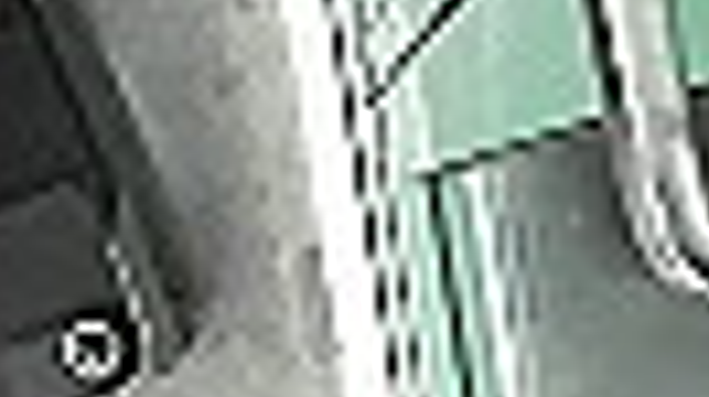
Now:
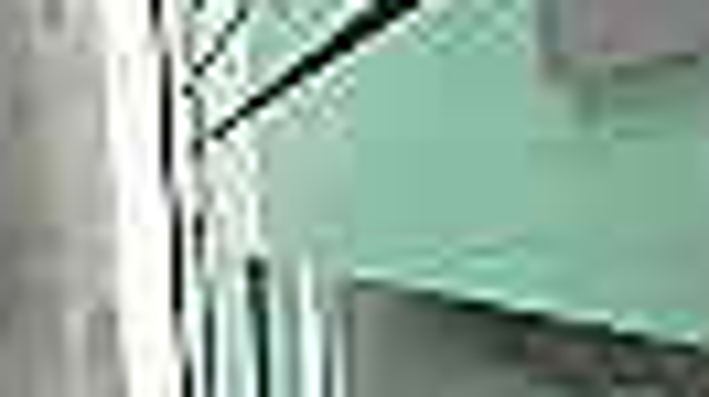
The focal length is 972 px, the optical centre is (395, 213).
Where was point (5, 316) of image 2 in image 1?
[229, 260]
